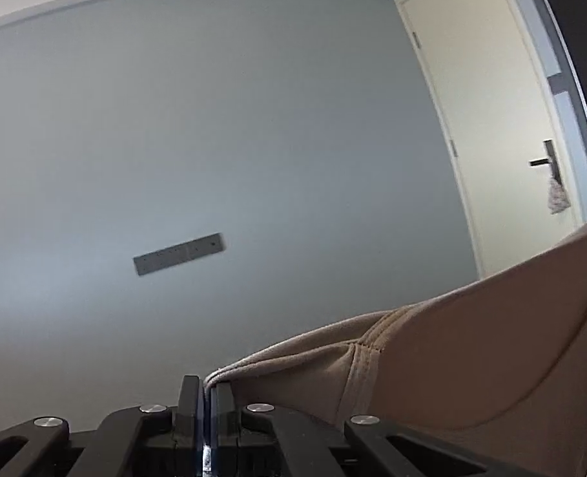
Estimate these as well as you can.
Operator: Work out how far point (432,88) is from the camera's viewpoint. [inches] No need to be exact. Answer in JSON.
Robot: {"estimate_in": 105}
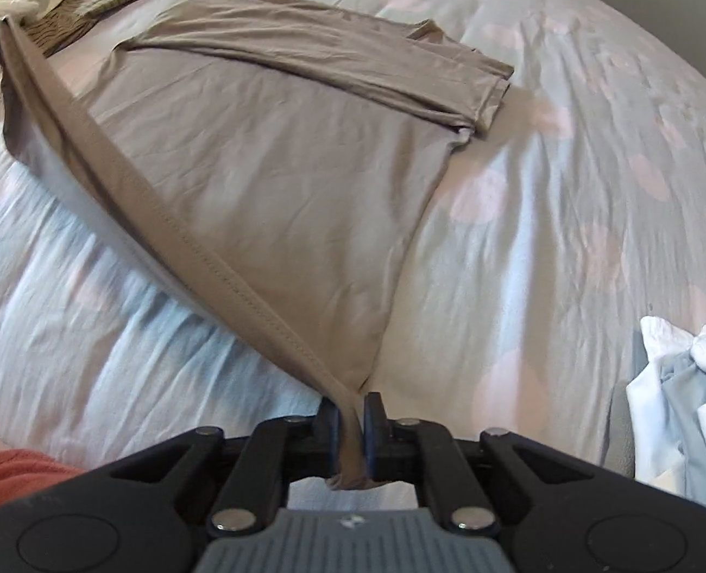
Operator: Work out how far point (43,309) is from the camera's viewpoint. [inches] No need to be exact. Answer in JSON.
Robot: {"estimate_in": 9}
